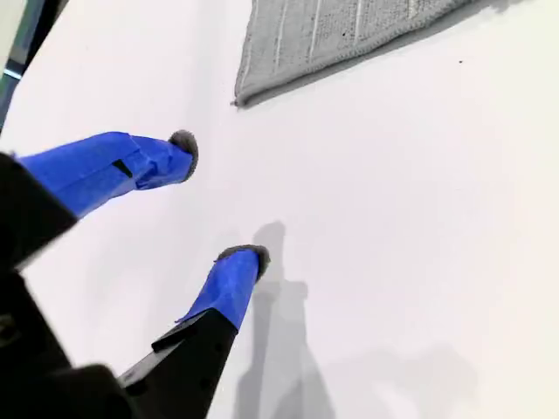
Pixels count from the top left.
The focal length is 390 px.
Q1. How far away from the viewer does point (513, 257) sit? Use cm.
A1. I'd estimate 11.2 centimeters.

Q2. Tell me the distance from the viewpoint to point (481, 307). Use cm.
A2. Close to 11.5 centimeters.

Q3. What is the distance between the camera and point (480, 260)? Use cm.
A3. Roughly 11.8 centimeters from the viewpoint.

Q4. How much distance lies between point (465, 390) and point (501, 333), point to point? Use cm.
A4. They're about 1.9 centimeters apart.

